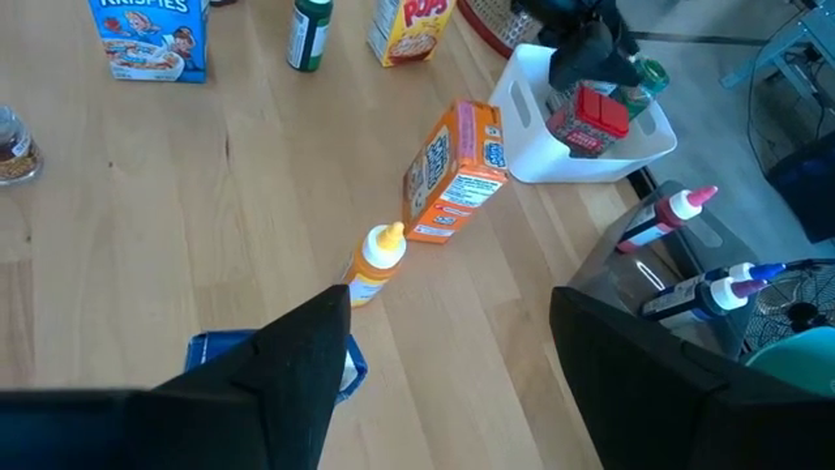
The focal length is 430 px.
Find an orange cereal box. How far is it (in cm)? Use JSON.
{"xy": [454, 172], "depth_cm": 31.1}
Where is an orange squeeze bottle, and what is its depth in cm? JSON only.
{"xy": [376, 259], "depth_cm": 28.0}
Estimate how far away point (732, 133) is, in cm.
245.9
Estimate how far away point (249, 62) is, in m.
0.426
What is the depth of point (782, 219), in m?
2.241
